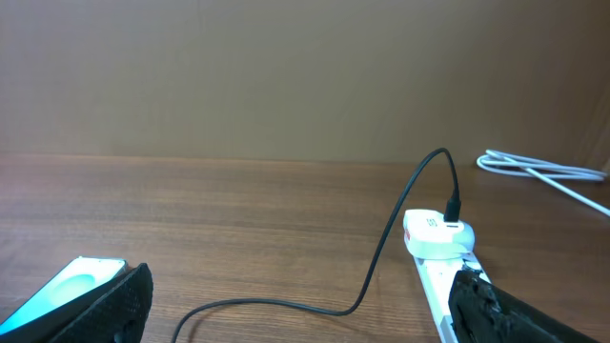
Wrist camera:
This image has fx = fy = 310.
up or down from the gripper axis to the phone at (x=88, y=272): down
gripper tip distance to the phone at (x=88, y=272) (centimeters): 35.4
